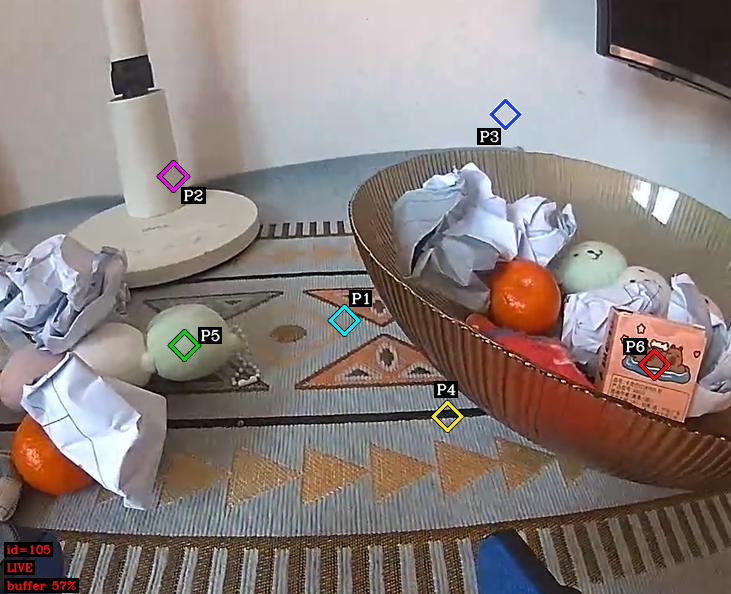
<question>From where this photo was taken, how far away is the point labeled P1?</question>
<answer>26.9 cm</answer>
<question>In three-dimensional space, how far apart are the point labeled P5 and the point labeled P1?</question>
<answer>9.6 cm</answer>
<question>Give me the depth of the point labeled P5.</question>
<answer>20.0 cm</answer>
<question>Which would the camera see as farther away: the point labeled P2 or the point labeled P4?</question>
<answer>the point labeled P2</answer>
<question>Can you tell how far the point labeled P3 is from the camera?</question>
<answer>43.8 cm</answer>
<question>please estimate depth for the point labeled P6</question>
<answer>17.0 cm</answer>
